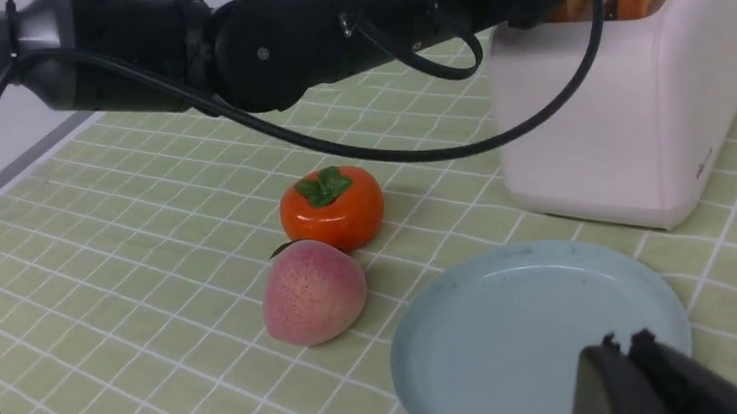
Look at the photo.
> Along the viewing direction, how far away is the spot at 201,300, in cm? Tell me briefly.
66.2 centimeters or so.
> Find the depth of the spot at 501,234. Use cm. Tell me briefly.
Its depth is about 60.9 centimeters.
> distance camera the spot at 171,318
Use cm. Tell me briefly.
Somewhere near 65.4 centimeters.
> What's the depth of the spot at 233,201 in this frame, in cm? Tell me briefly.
That's 78.1 centimeters.
